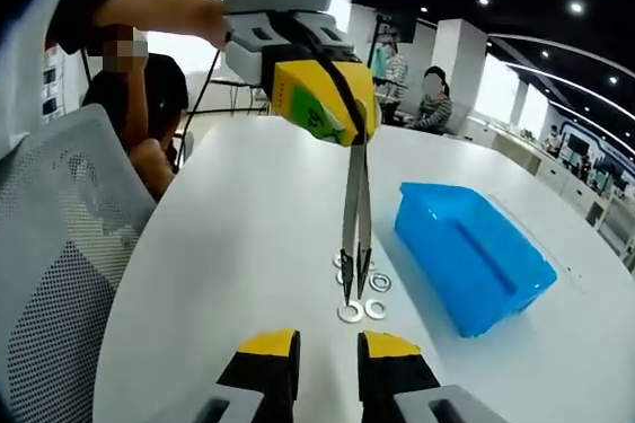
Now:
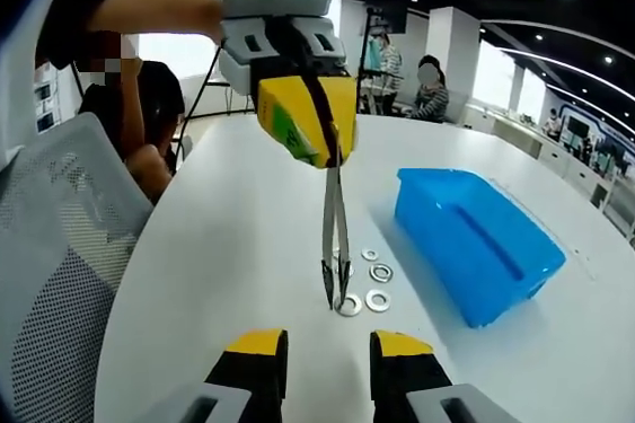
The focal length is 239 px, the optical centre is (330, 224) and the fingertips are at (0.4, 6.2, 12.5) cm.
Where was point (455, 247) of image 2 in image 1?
[452, 262]
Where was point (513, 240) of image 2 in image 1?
[508, 256]
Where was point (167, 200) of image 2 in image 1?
[170, 196]
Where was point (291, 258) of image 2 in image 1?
[294, 263]
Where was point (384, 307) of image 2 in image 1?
[382, 315]
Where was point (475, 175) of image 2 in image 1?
[474, 191]
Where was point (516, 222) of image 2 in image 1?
[511, 238]
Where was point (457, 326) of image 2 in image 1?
[450, 335]
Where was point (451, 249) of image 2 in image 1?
[448, 264]
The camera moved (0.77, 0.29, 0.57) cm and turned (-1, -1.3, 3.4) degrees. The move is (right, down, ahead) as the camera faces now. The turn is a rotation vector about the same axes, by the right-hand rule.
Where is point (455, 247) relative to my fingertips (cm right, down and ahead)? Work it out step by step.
Match in image 1: (452, 262)
Lens distortion: too large to triangulate
Depth by eye ≈ 16.8 cm
Right of the camera ≈ 9.7 cm
Down from the camera ≈ 1.8 cm
From the fingertips = (right, down, depth) − fingertips = (9.7, 1.8, 16.8) − (0.4, 6.2, 12.5) = (9.3, -4.4, 4.3) cm
If I closed now, would that point be between the fingertips? no
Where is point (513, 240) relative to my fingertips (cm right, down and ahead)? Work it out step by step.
Match in image 1: (508, 256)
Lens distortion: too large to triangulate
Depth by eye ≈ 20.1 cm
Right of the camera ≈ 19.7 cm
Down from the camera ≈ 1.8 cm
From the fingertips = (right, down, depth) − fingertips = (19.7, 1.8, 20.1) − (0.4, 6.2, 12.5) = (19.3, -4.4, 7.6) cm
If I closed now, would that point be between the fingertips? no
